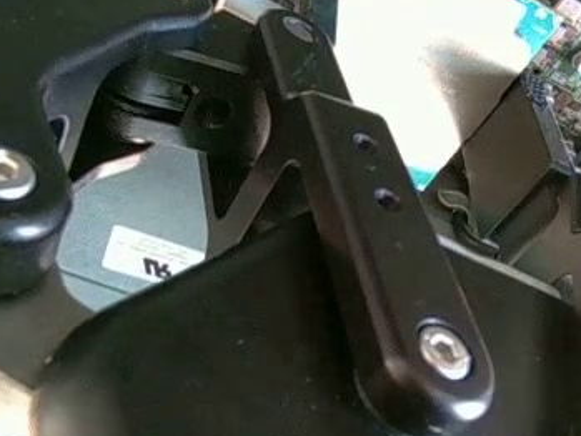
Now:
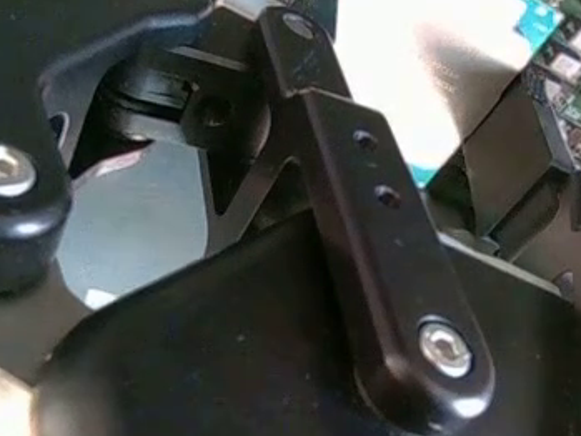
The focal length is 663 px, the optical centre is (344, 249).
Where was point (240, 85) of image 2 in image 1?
moved
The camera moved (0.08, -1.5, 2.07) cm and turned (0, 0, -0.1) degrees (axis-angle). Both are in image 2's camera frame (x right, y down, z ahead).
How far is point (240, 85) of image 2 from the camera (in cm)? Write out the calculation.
Match in image 1: it moved, so can't triangulate
Depth ≈ 12.0 cm
